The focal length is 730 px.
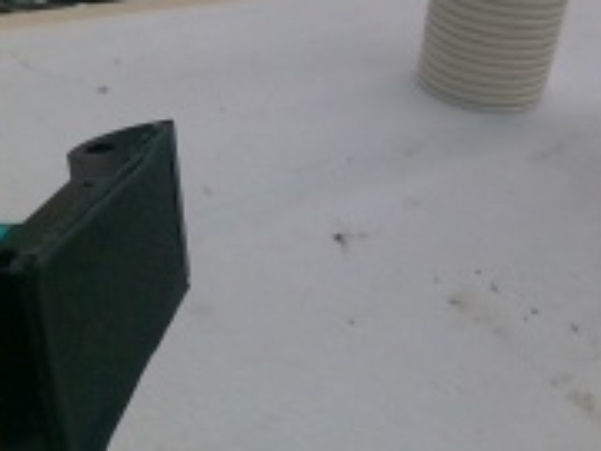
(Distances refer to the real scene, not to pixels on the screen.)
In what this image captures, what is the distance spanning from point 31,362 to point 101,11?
404 millimetres

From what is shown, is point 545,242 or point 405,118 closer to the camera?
point 545,242

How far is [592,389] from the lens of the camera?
0.21 m

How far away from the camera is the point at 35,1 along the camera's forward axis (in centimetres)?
109.1

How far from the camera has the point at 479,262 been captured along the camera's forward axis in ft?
0.86

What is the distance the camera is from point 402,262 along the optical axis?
260 millimetres

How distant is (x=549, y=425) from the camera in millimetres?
203

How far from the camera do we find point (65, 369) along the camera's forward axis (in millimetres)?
76

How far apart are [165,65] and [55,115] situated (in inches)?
2.90

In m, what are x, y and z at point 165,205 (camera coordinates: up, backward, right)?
(0.003, -0.101, -0.018)

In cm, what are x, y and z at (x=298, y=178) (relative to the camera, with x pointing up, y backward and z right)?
(2.0, -30.2, 0.0)

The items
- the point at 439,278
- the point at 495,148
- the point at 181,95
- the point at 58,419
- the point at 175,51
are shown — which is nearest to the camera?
the point at 58,419

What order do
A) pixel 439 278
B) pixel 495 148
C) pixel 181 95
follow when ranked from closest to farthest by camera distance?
1. pixel 439 278
2. pixel 495 148
3. pixel 181 95

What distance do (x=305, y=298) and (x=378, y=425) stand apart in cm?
5.5

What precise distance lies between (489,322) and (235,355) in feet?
0.27

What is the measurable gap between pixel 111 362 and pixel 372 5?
44.6 centimetres

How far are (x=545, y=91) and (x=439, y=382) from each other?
0.24 metres

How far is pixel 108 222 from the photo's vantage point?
0.09m

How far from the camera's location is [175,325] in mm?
230

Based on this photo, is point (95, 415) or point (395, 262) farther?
point (395, 262)

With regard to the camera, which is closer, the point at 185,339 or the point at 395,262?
the point at 185,339

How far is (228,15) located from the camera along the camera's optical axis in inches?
17.80

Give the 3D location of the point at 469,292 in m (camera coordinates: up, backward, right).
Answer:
(-0.023, -0.248, 0.059)
